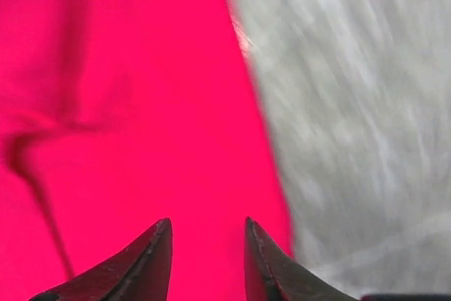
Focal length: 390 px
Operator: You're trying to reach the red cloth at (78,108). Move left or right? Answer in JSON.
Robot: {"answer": "left"}
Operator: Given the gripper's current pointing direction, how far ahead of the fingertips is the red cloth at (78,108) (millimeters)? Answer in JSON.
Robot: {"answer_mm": 103}
